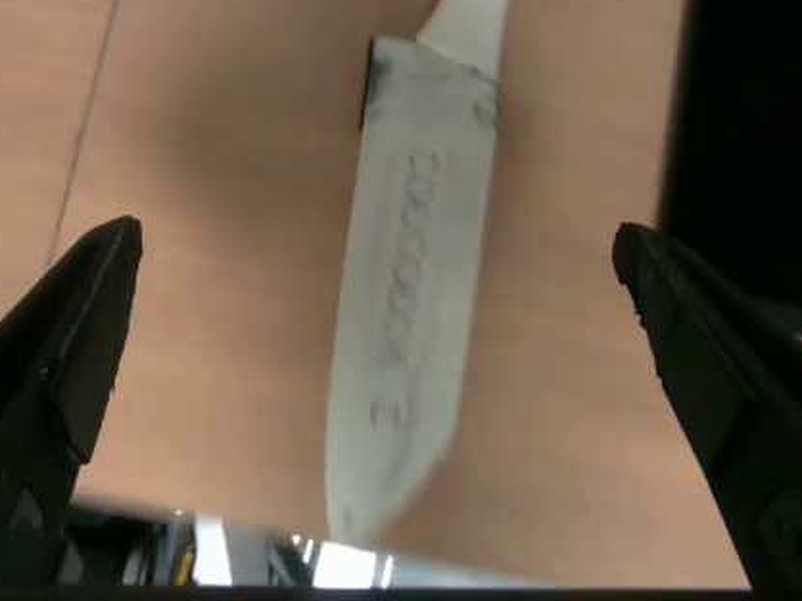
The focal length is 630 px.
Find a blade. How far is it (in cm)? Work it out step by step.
Pixel: (419, 275)
Edges: (378, 527), (439, 52)
Size in pixels = √((439 − 378)² + (527 − 52)²) = 479 px
True size ≈ 14.7 cm
Distance from the camera = focal length × true size / size in pixels = 630 × 14.7 / 479 = 19.3 cm
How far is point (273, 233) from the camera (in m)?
0.205
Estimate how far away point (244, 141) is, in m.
0.209
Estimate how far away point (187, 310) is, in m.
0.200
